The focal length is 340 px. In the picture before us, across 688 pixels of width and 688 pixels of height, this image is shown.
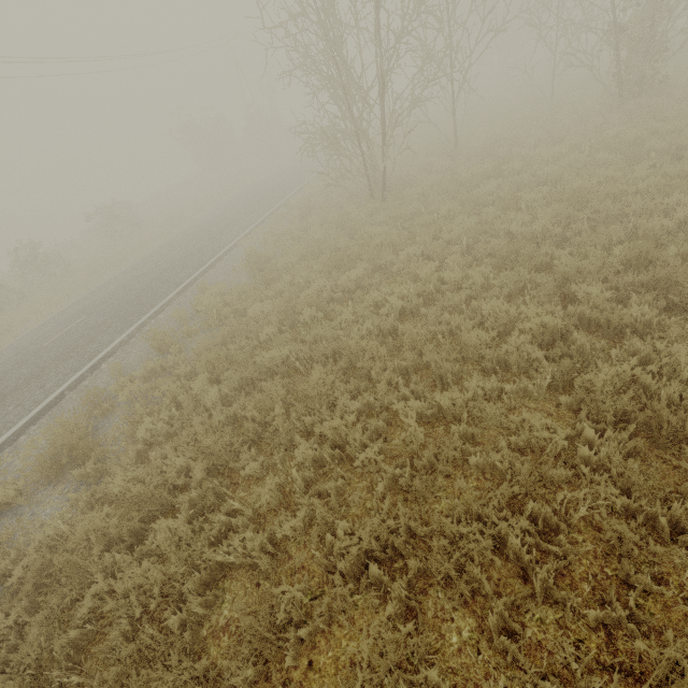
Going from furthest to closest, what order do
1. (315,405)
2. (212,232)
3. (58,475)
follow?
(212,232)
(58,475)
(315,405)

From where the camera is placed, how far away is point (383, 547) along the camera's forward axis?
3662mm

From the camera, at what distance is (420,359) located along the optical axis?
557cm

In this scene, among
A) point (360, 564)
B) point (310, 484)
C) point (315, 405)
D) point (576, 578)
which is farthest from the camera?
point (315, 405)

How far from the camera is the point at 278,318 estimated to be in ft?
25.5

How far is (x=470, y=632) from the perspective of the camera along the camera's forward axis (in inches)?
118

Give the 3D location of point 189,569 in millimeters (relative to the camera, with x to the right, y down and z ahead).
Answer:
(-1790, 2614, 3992)

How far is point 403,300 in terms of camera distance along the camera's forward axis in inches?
291

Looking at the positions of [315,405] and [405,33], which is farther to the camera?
[405,33]

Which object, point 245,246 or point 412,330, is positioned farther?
point 245,246

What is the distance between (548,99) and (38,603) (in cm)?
2529

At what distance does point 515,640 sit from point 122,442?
6735 millimetres

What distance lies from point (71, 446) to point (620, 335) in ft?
29.9

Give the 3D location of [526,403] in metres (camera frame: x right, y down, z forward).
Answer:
(2.45, 0.80, 4.62)

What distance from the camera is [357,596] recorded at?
348 cm

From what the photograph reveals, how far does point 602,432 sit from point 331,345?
4203mm

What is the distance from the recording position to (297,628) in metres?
3.41

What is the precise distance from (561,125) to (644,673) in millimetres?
15791

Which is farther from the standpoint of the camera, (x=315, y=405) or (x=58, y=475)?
(x=58, y=475)

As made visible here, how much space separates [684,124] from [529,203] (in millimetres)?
5246

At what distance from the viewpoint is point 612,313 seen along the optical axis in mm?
5230

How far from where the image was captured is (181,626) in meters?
3.63

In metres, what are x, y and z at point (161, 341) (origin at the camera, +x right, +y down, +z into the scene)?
(-4.61, -0.07, 8.70)
